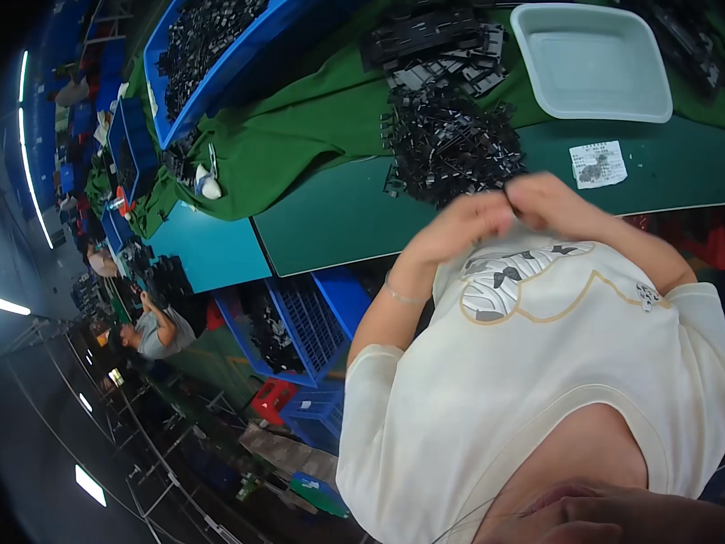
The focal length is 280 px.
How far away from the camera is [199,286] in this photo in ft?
3.58

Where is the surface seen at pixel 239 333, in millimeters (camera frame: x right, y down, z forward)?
(-879, 425, 1814)

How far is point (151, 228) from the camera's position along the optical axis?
1.09 meters

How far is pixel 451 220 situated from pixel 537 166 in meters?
0.24

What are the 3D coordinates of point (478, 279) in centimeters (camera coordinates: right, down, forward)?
(9.4, 0.6, 21.2)

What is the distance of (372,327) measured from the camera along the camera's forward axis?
1.139 feet

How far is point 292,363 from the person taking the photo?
169.6 cm

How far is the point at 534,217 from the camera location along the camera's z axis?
0.22 m

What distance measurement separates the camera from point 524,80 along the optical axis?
11.34 inches

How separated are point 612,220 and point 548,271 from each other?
108mm

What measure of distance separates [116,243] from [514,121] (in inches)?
83.66

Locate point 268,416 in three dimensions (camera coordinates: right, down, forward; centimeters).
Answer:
(-91.5, 136.3, 230.6)

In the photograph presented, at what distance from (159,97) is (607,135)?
2.999 ft

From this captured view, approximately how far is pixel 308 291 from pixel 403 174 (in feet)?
4.01

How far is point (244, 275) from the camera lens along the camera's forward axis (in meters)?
1.01

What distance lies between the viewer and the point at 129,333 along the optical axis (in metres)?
1.33

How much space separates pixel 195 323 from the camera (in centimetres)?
171.8

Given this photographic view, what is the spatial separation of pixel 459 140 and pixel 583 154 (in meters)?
0.21
